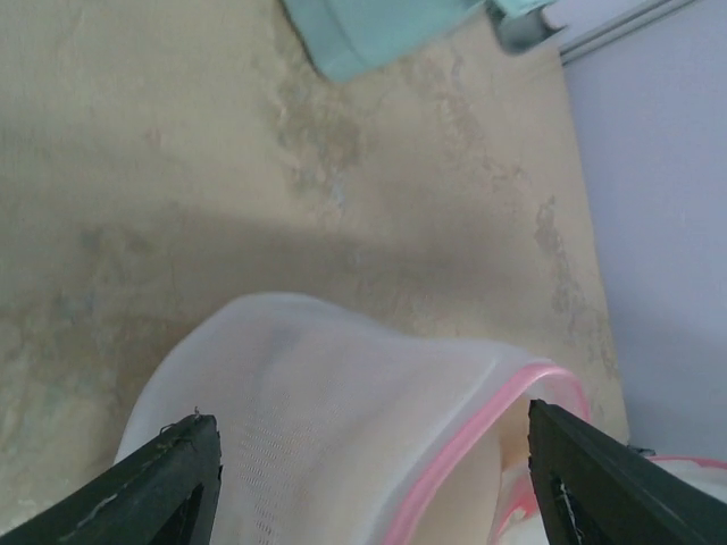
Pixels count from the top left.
The camera sees point (680,241) at a depth of 0.705 m.
The camera sees point (125,323) at a depth of 0.197 m.
The camera sees point (384,81) at a depth of 0.375 m.
The camera sees point (544,187) at a depth of 0.603 m.
The camera sees point (402,125) at a depth of 0.383 m.
